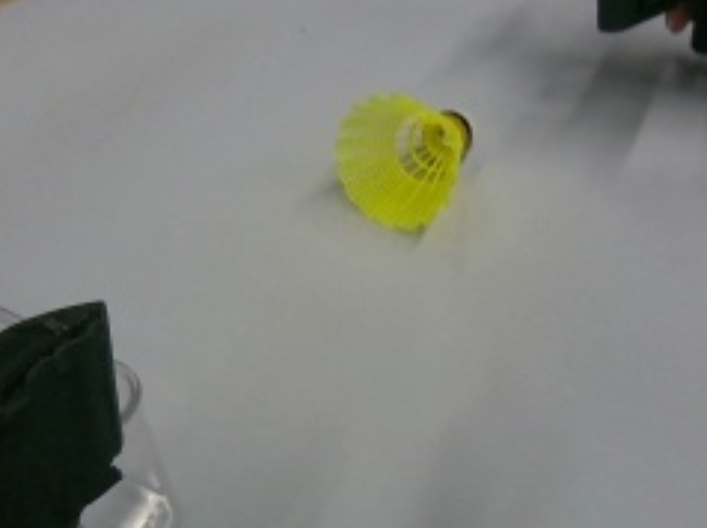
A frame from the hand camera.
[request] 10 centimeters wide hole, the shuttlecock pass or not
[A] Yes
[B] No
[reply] [A]
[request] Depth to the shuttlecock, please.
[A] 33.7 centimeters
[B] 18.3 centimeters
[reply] [A]
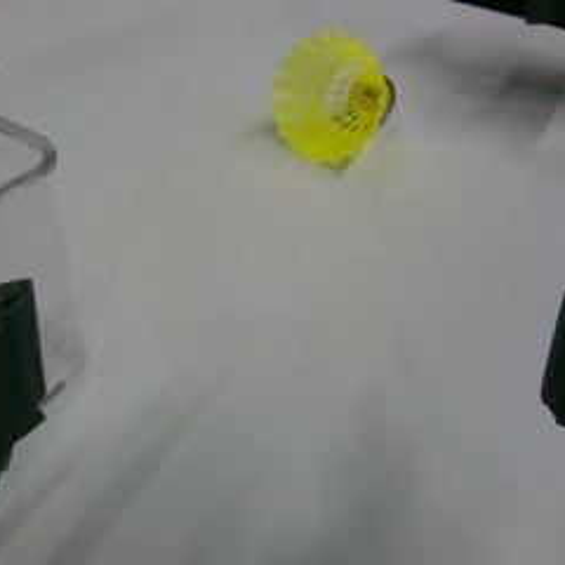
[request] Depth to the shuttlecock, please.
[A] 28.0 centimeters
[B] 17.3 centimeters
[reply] [A]
